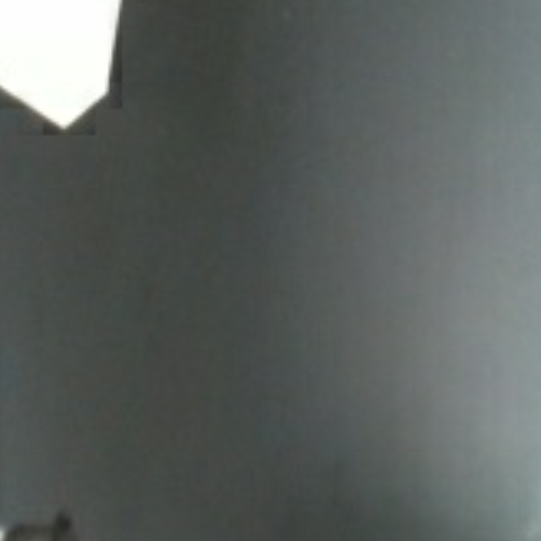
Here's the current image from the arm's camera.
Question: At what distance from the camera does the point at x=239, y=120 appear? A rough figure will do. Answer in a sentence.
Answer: The point at x=239, y=120 is at a depth of 16 cm.

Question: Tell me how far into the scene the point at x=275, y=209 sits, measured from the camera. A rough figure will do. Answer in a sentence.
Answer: The point at x=275, y=209 has a depth from the camera of 16 cm.

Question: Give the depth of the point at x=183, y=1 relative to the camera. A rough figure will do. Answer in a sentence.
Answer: The point at x=183, y=1 appears at a camera distance of 15 cm.

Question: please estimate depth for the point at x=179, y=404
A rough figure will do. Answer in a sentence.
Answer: The camera's distance to the point at x=179, y=404 comes out to 18 cm.

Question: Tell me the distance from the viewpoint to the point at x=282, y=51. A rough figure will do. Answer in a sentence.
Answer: From the lens, the point at x=282, y=51 is about 15 cm away.

